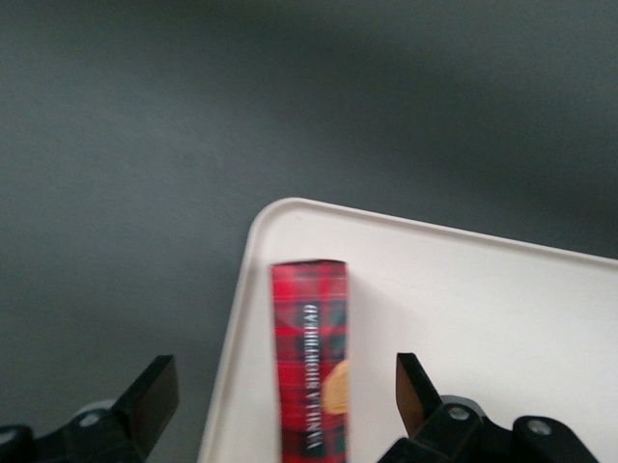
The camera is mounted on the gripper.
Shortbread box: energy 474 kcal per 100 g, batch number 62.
**closer one? the red cookie box near (310, 363) / the cream-white tray near (483, 318)**
the red cookie box

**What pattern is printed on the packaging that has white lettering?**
Red and black plaid (tartan)

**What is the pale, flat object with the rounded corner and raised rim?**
A tray

**What distance is the point at (87, 325) from the camera at?**
roughly 11.7 in

**Based on this photo, what's the distance between the red cookie box near (310, 363) and the cream-white tray near (483, 318)?**
roughly 6.4 in

**Tell me how far into the scene the point at (361, 270) sits, measured from the camera.**
roughly 11.6 in

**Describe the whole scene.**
A red plaid box of shortbread lies near the corner of a cream-white tray, which rests on a plain dark grey-green surface. Two black gripper fingers with visible screws reach in from the bottom of the view.

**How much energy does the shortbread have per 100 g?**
474 kcal

